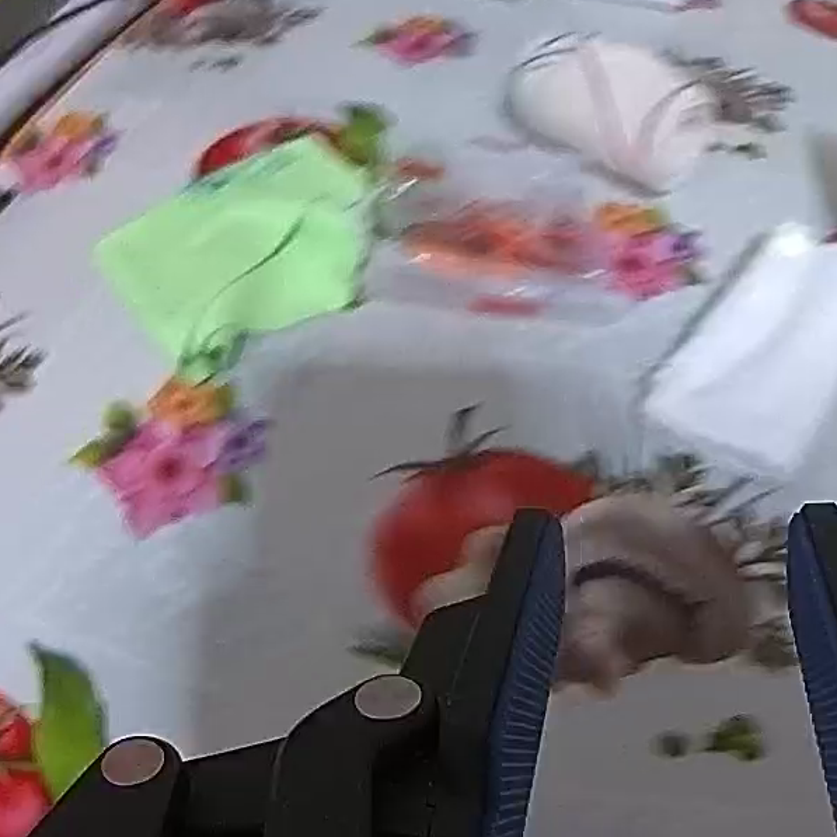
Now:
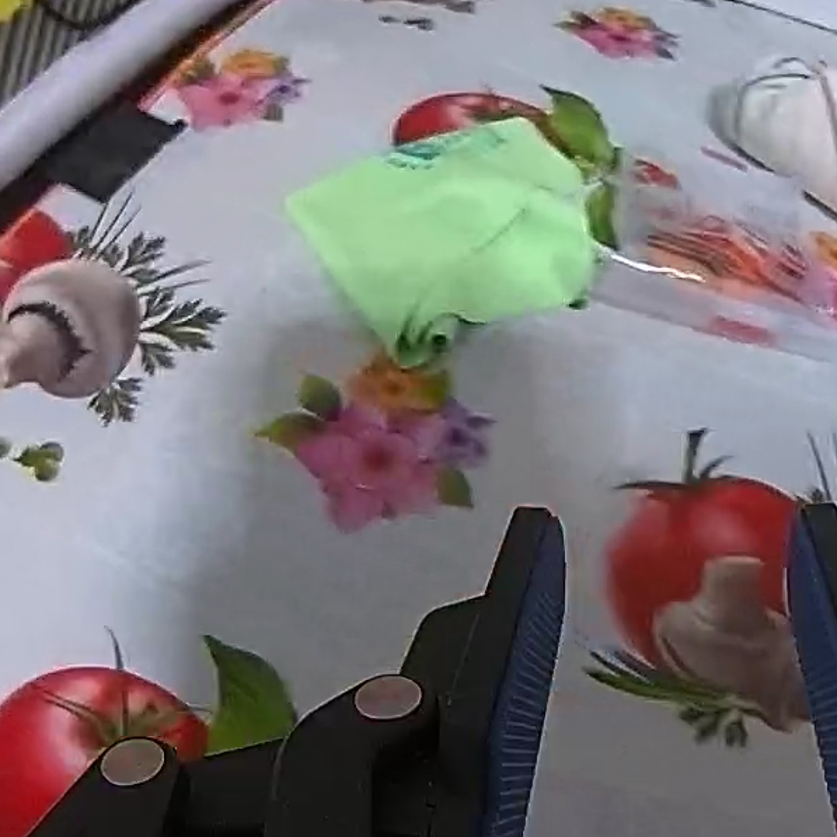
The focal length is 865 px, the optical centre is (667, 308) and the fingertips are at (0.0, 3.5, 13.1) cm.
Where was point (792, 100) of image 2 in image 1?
[560, 76]
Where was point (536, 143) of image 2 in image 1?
[320, 159]
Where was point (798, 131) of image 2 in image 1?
[569, 105]
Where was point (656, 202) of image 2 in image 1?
[421, 196]
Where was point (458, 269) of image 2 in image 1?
[239, 286]
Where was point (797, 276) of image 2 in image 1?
[566, 247]
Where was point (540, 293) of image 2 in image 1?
[319, 298]
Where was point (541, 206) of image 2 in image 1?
[319, 217]
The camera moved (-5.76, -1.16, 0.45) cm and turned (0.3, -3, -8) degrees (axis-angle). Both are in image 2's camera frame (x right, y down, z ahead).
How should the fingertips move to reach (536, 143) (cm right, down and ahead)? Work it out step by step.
Same point in image 1: (320, 159)
Lens distortion: too large to triangulate
Depth by eye ≈ 31.0 cm
Right of the camera = (x - centre x) · depth / focal length = (536 - 667) · 31.0 / 865 = -4.7 cm
Down from the camera = (y - centre y) · depth / focal length = (143 - 308) · 31.0 / 865 = -5.9 cm
From the fingertips = (right, down, depth) - fingertips = (-4.7, -5.9, 31.0) - (0.0, 3.5, 13.1) = (-4.7, -9.4, 17.9) cm
Between the fingers? no
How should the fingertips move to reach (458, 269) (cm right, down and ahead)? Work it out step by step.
Same point in image 1: (239, 286)
Lens distortion: too large to triangulate
Depth by eye ≈ 24.9 cm
Right of the camera ≈ -6.2 cm
Down from the camera ≈ -1.2 cm
From the fingertips = (right, down, depth) - fingertips = (-6.2, -1.2, 24.9) - (0.0, 3.5, 13.1) = (-6.2, -4.7, 11.8) cm
Between the fingers? no
